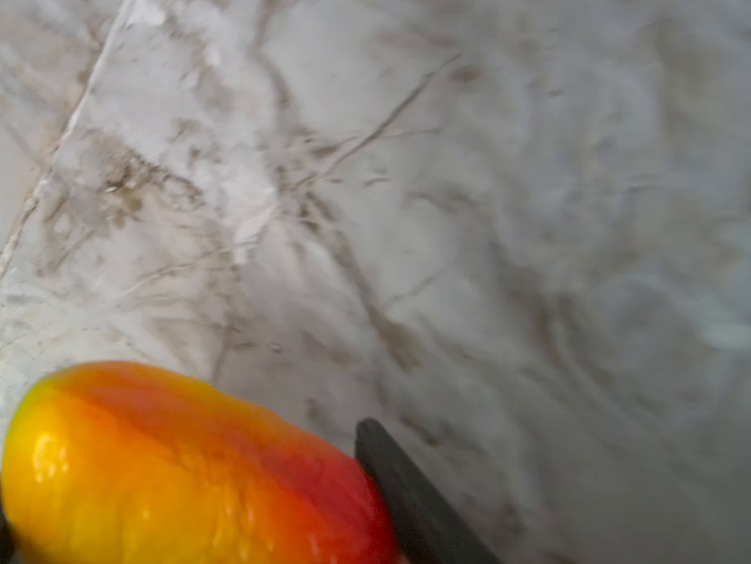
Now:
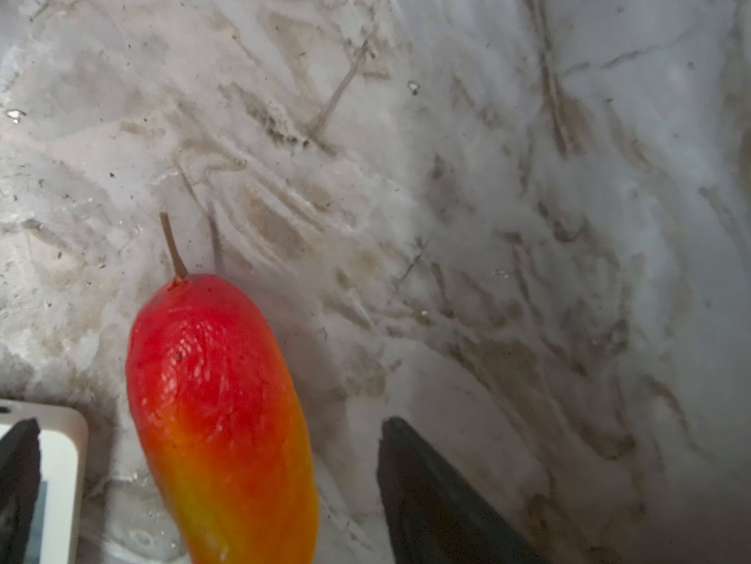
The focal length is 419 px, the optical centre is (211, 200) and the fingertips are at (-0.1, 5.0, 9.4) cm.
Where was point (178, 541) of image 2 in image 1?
out of view
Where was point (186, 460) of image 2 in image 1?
out of view
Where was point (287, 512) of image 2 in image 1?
out of view
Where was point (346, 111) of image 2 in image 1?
[228, 380]
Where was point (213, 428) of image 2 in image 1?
out of view
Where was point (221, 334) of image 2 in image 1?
out of view
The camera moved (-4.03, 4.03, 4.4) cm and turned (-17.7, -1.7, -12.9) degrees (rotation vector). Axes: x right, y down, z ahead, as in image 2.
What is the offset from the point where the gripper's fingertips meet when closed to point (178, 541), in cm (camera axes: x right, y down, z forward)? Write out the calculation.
In image 1: out of view, so can't triangulate
Depth ≈ 14.3 cm
Right of the camera ≈ -1.1 cm
Down from the camera ≈ 11.0 cm
From the fingertips = (right, down, depth) - fingertips = (-1.1, 11.0, 14.3) - (-0.1, 5.0, 9.4) = (-1.0, 6.0, 4.9) cm
Would closing now pinch that exact spot? no
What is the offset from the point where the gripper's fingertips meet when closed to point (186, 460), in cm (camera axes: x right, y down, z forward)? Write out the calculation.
In image 1: out of view, so can't triangulate
Depth ≈ 9.7 cm
Right of the camera ≈ -0.6 cm
Down from the camera ≈ 5.6 cm
From the fingertips = (right, down, depth) - fingertips = (-0.6, 5.6, 9.7) - (-0.1, 5.0, 9.4) = (-0.5, 0.6, 0.3) cm
Would closing now pinch that exact spot? yes
